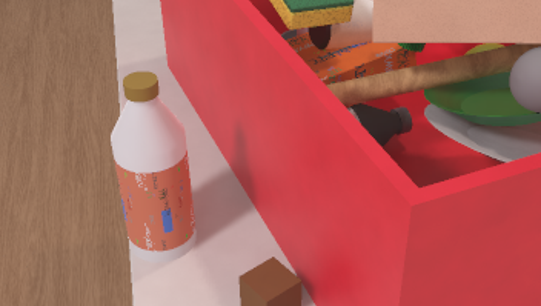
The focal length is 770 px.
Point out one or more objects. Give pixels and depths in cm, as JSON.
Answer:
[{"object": "block", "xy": [271, 294], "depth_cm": 65.8}, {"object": "box", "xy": [511, 5], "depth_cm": 65.3}]

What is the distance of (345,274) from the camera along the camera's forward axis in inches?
23.98

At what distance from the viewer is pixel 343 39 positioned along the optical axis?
2.760 ft

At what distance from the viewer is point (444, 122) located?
718 millimetres

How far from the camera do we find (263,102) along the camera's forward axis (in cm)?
69.7

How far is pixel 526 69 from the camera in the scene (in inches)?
25.58

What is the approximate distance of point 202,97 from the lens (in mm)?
911

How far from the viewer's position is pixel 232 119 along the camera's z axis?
2.650ft

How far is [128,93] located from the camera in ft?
2.157
